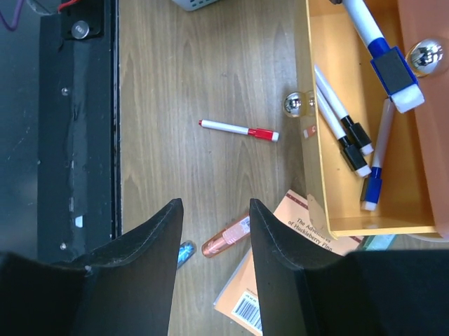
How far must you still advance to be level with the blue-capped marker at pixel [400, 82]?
around 34 millimeters

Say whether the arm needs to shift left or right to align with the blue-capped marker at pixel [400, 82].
right

